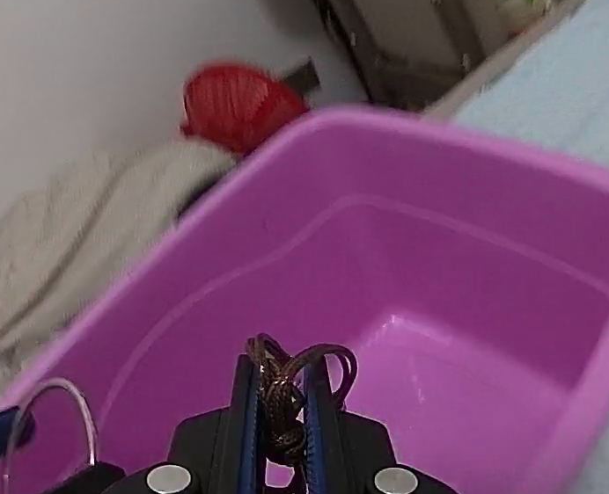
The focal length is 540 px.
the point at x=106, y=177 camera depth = 96.5 centimeters
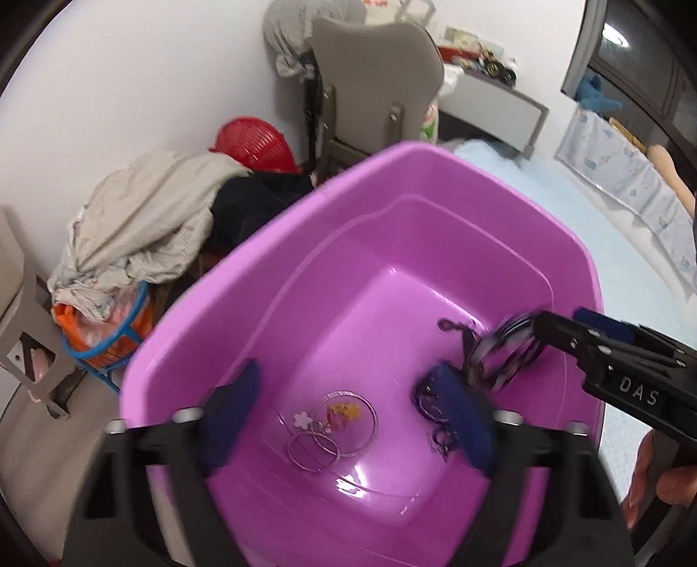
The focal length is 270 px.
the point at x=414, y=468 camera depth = 23.8 centimeters
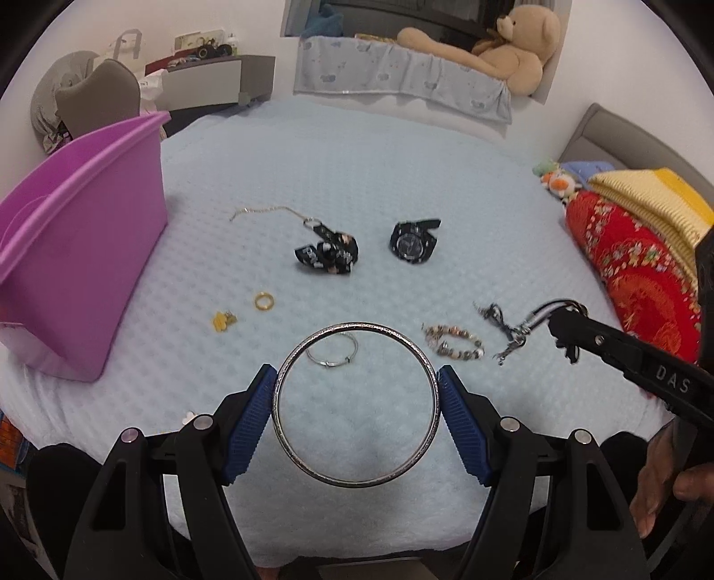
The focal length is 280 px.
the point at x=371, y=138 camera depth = 77.3 centimeters
